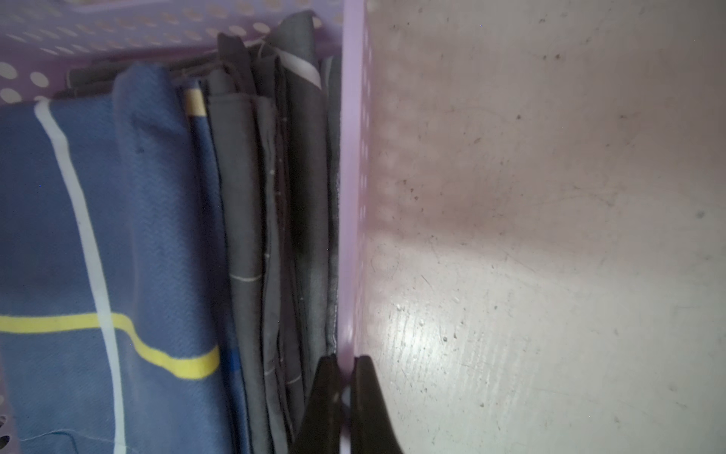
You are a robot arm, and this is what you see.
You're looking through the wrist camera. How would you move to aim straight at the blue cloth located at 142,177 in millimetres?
75 to the left, 62 up
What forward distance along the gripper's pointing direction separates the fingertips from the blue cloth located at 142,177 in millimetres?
25
